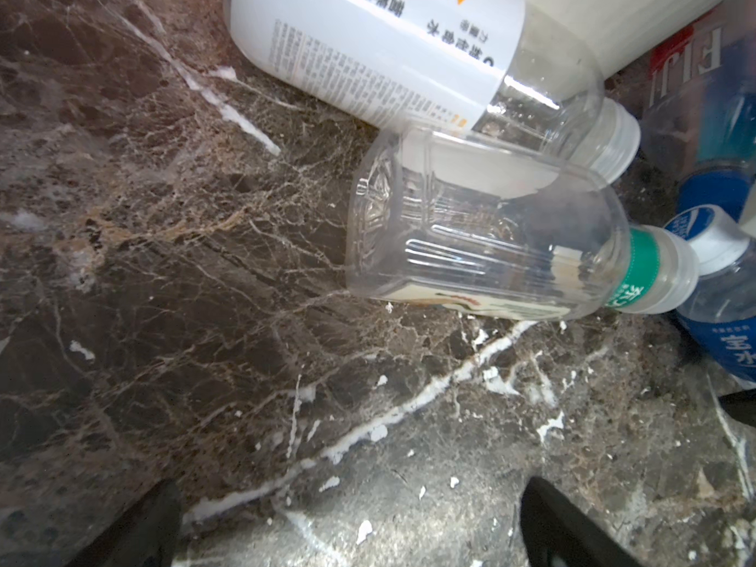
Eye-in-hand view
[request] Which wording, closer to or farther from, turns 'the white-labelled bottle at pixel (x=374, y=44) is ___ the lens than the red-and-blue labelled bottle at pixel (x=732, y=83)' into an incorrect statement?
[reply] Farther from
[request] In a left-right flipped copy of this picture, which side would the white-labelled bottle at pixel (x=374, y=44) be on relative to the red-and-blue labelled bottle at pixel (x=732, y=83), right or left?
[reply] Right
[request] From the camera's view, which way should the white-labelled bottle at pixel (x=374, y=44) be slid if it is meant to get closer to the red-and-blue labelled bottle at pixel (x=732, y=83) sideways: right or left?
[reply] Right
